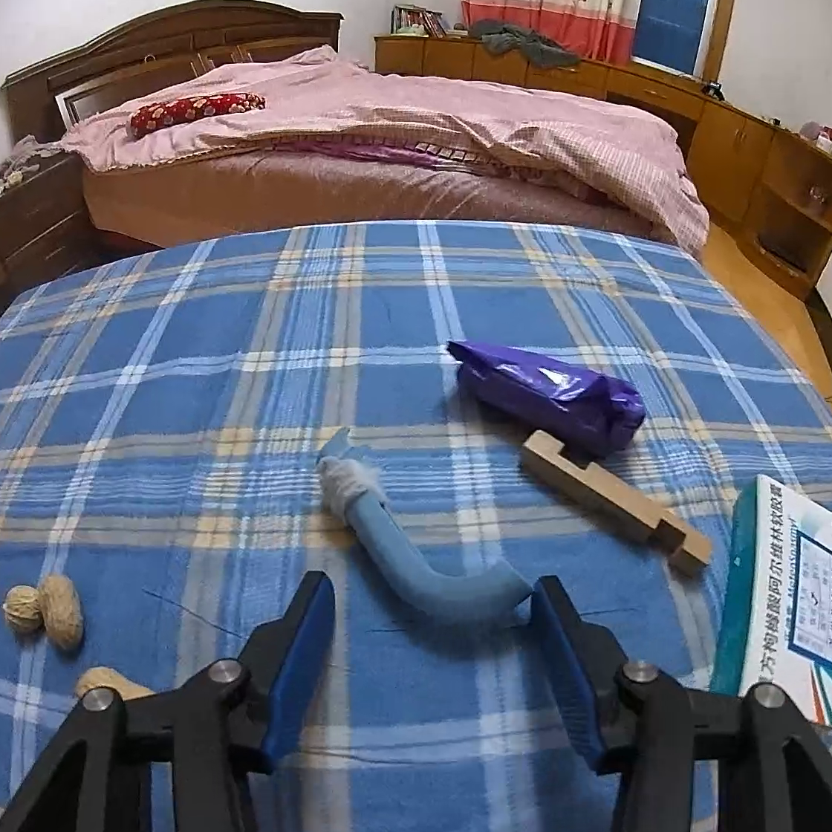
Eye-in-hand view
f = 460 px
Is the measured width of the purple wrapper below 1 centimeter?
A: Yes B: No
B
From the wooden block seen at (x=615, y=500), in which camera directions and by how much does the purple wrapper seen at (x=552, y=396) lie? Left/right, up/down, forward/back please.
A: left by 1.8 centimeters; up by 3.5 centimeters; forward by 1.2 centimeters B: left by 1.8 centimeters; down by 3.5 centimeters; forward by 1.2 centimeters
A
